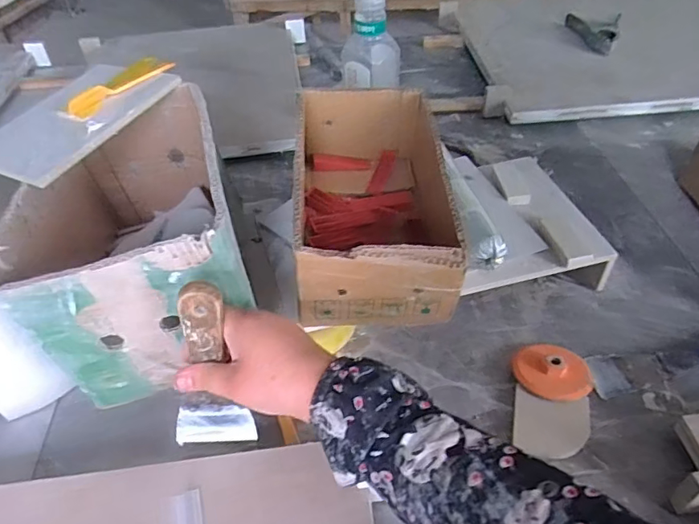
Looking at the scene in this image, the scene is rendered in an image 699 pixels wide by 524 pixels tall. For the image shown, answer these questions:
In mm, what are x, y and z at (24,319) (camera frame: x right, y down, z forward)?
(-246, 43, 394)

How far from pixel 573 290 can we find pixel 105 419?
0.541 m

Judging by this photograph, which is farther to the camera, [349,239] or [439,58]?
[439,58]

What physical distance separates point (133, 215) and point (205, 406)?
295 millimetres

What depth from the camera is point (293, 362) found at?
14.50 inches

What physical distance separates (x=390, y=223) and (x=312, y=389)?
10.08 inches

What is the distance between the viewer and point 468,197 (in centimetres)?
57.7

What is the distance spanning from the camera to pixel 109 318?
0.411m

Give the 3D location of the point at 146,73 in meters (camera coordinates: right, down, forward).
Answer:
(-0.221, -0.205, 0.569)

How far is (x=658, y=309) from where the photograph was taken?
0.597 m

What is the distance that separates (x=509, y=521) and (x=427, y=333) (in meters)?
0.305

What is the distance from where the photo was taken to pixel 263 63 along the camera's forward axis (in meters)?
1.004

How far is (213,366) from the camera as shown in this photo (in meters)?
0.400

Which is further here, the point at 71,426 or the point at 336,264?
the point at 71,426

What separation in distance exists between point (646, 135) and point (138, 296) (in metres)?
0.779

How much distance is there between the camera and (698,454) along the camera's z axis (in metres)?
0.452

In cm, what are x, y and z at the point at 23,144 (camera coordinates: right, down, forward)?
(-31.8, -11.5, 50.9)

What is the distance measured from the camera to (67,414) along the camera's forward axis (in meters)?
0.546

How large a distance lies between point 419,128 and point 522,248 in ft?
0.605

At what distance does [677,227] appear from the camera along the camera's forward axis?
2.202 ft

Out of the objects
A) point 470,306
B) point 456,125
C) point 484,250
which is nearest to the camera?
point 484,250

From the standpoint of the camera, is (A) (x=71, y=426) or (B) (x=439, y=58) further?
(B) (x=439, y=58)

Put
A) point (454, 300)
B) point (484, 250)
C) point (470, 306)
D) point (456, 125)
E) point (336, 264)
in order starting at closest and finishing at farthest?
point (336, 264), point (454, 300), point (484, 250), point (470, 306), point (456, 125)
